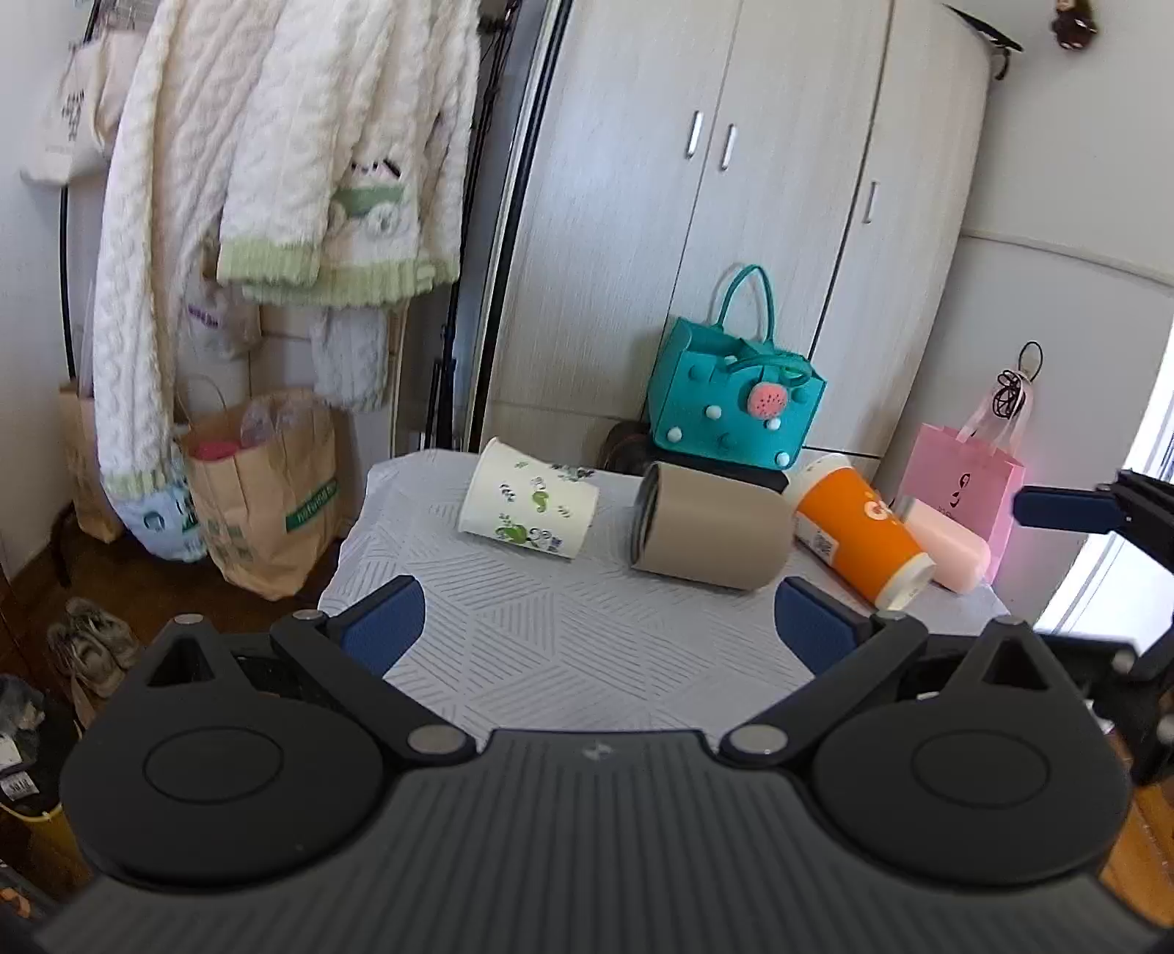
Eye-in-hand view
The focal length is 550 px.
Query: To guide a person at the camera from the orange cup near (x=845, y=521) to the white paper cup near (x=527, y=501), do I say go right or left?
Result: Left.
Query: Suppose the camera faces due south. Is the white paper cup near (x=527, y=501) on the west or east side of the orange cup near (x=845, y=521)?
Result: East.
